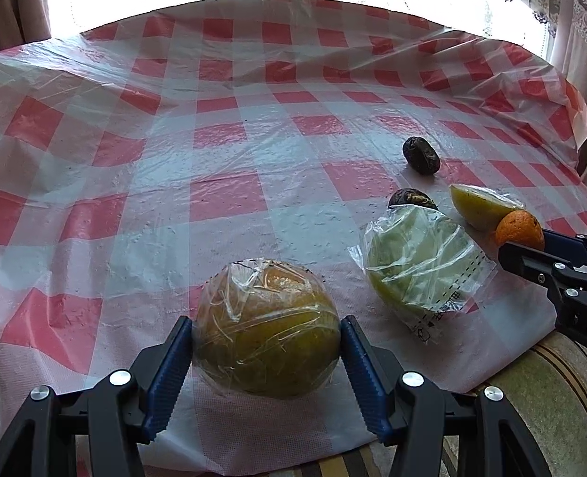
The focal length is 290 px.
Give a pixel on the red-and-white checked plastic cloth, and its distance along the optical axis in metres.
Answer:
(170,149), 0.275 metres

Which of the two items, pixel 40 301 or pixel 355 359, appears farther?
pixel 40 301

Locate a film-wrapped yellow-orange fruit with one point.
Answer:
[265, 328]

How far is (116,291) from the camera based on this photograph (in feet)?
0.498

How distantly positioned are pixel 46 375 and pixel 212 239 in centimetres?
13.2

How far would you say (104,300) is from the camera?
0.146 metres

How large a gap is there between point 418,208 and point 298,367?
4.30 inches

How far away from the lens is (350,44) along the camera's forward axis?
491 mm

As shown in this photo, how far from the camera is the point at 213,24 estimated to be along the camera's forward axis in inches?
16.73

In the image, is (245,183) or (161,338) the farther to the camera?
(245,183)

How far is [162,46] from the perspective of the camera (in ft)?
1.294

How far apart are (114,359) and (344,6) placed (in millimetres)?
696

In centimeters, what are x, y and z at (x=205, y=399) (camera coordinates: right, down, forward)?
(-3.9, 7.4, 11.4)

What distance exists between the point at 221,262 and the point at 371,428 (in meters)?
0.130

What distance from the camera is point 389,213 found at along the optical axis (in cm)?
15.7

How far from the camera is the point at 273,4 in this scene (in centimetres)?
43.9

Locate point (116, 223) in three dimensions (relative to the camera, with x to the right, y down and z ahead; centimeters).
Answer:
(-13.6, -1.3, 19.4)

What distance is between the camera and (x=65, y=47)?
27.0cm
